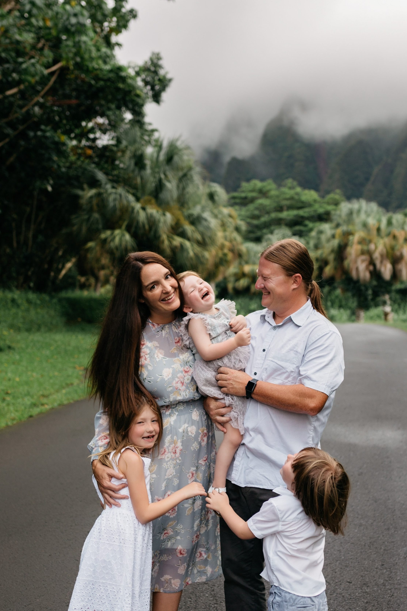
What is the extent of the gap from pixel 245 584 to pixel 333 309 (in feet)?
147

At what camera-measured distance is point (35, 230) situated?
86.2 feet

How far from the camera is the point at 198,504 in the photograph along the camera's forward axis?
283 centimetres

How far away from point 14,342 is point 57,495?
11.6 metres

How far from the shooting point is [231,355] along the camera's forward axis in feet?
8.90

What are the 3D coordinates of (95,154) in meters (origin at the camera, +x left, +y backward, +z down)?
(4.20, -25.11, -5.83)

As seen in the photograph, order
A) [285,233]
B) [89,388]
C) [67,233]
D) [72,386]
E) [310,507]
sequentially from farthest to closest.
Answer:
[285,233]
[67,233]
[72,386]
[89,388]
[310,507]

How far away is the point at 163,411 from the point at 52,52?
1418 centimetres

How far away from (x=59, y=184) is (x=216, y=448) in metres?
22.4

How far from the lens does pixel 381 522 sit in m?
4.82

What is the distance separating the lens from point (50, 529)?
4.61 m

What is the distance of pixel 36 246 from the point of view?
86.3ft

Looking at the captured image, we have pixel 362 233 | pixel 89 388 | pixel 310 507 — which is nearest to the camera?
pixel 310 507

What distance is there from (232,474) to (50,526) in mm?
2480

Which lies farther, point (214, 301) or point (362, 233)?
point (362, 233)

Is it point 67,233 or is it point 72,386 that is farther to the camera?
point 67,233

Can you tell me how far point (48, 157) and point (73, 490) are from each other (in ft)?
55.4

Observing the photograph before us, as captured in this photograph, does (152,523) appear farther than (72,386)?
No

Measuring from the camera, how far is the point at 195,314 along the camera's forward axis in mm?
2699

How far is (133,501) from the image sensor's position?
2.55m

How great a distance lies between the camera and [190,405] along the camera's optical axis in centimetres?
282

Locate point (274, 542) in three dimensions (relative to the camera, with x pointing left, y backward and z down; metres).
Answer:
(-0.28, -2.48, 0.95)

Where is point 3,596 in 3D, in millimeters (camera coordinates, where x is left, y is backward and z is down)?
(1159, -3558, 1685)
